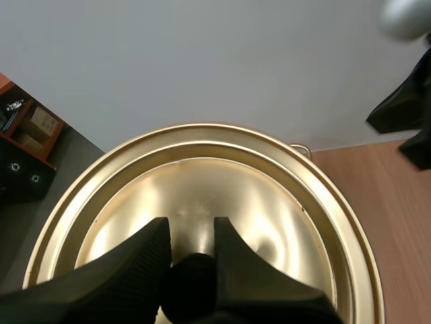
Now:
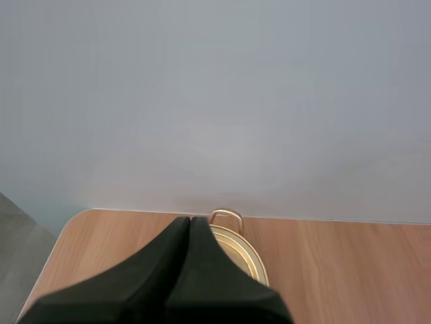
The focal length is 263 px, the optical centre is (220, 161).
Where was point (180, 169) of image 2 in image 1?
[256, 119]
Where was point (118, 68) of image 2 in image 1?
[198, 47]
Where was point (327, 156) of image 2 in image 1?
[386, 77]
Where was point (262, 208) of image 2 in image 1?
[334, 142]
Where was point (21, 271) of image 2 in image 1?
hidden
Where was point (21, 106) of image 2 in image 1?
[137, 95]
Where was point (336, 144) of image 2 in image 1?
[392, 63]
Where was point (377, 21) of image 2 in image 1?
out of view
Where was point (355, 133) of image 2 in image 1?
[410, 48]
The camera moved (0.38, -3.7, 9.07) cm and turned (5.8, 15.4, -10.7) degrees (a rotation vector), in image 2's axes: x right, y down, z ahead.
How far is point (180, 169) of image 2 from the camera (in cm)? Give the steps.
In image 1: (256, 119)
Lens distortion: small
Without the rotation = (256, 119) rotated by (-5.8, -15.4, 10.7) degrees = (190, 147)
Disparity in y = 147 − 169 = -22 px
Pixels from centre = 147 − 161 = -14 px
Depth = (focal length × move down − pixels from centre × move ahead) / disparity = (263 × (-3.7) − (-14) × 9.07) / (-22) = (-973.1 − (-126.98)) / (-22) = -846.12 / (-22) = 38.5 cm
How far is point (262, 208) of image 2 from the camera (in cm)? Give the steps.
In image 1: (334, 142)
Lens distortion: small
Without the rotation = (334, 142) rotated by (-5.8, -15.4, 10.7) degrees = (257, 183)
Disparity in y = 183 − 208 = -25 px
Pixels from centre = 183 − 161 = 22 px
Depth = (focal length × move down − pixels from centre × move ahead) / disparity = (263 × (-3.7) − 22 × 9.07) / (-25) = (-973.1 − 199.54) / (-25) = -1172.64 / (-25) = 46.9 cm
